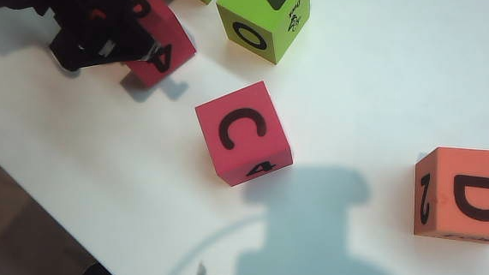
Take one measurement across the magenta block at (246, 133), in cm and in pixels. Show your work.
Physical size ~ 4.9 cm
Endpoints: (208, 148), (278, 121)
Size in pixels = sqrt((278 - 208)**2 + (148 - 121)**2) = 75 px
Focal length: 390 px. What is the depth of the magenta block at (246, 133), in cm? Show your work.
Distance from the camera = focal length * physical size / size in pixels = 390 * 4.9 / 75 = 25.5 cm
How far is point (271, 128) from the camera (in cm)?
25.2
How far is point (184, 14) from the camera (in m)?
0.342
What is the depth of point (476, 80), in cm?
29.0
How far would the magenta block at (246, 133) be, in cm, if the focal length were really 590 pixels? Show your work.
Distance from the camera = focal length * physical size / size in pixels = 590 * 4.9 / 75 = 38.5 cm
